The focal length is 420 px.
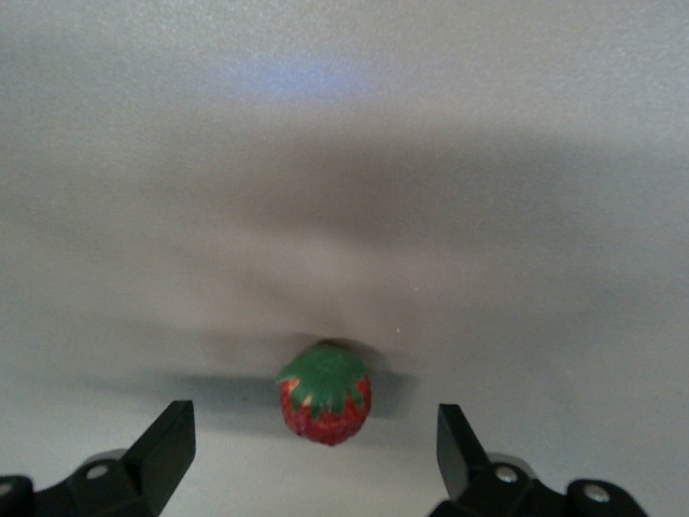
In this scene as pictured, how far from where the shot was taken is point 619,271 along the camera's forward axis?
139 mm

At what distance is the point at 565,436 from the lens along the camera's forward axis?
16.7 centimetres

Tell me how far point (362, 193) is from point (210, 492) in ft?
0.477

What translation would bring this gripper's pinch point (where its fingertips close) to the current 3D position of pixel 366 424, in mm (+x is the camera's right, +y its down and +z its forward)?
(18, 5, 0)

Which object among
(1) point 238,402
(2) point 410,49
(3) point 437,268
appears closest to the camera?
(2) point 410,49

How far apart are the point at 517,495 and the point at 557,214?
0.082 metres

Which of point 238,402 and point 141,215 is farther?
point 238,402

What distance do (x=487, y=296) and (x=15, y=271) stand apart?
159mm

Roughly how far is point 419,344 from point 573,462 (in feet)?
0.296

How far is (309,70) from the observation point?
11.5 centimetres

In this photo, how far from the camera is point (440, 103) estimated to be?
0.119m

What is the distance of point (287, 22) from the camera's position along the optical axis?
11.1cm

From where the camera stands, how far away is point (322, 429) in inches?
5.21

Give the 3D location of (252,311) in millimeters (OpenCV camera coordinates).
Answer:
(-33, 18, 144)

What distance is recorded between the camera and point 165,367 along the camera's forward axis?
153 millimetres

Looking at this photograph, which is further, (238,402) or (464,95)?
(238,402)

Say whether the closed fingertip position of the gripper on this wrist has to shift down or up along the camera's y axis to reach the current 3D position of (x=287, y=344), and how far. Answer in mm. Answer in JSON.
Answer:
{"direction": "up", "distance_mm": 30}

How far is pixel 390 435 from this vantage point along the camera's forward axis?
166 millimetres

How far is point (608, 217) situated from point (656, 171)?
0.018 m

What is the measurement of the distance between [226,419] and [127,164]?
10.1cm

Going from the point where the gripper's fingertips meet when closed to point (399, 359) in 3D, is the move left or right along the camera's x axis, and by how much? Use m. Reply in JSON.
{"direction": "right", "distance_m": 0.030}

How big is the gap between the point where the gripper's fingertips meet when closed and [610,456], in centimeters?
12.2

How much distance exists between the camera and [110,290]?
0.141 metres

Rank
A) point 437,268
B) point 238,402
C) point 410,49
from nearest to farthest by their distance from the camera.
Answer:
point 410,49 → point 437,268 → point 238,402

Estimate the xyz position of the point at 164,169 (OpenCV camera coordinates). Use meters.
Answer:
(-0.055, -0.027, 0.126)

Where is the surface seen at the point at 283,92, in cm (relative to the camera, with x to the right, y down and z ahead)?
(-1.8, -4.8, 11.7)
